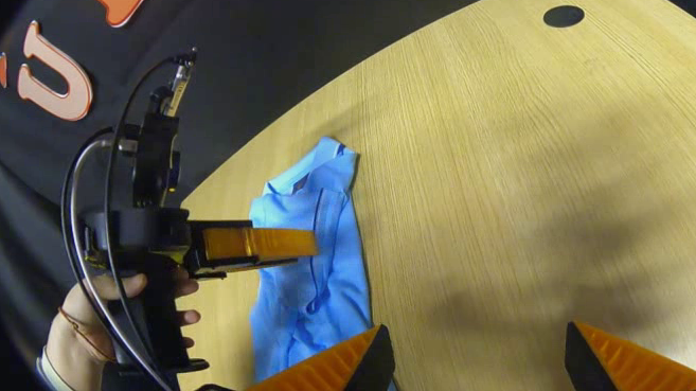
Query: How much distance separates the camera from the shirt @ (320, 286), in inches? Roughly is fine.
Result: It's roughly 14 inches from the lens.
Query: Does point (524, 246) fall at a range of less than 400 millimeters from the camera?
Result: yep
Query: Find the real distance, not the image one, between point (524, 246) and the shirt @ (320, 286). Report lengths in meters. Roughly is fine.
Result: approx 0.22 meters
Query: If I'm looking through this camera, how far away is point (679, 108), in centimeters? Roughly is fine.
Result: Point (679, 108) sits about 17 centimeters away.
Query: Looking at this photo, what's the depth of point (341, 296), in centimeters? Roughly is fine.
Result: Its depth is about 33 centimeters.
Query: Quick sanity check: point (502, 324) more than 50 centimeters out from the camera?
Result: nope
